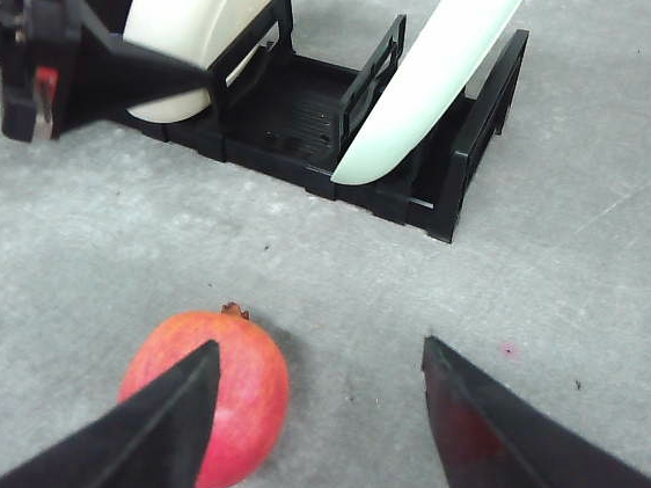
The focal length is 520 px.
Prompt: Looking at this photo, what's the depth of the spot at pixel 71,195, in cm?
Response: 37.6 centimetres

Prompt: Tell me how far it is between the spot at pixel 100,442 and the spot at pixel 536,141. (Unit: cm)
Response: 36.3 centimetres

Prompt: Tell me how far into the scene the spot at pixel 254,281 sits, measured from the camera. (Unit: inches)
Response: 12.8 inches

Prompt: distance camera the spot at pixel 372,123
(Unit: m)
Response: 0.230 metres

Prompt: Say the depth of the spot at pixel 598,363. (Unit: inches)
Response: 11.1 inches

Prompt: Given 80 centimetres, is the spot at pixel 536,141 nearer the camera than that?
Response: Yes

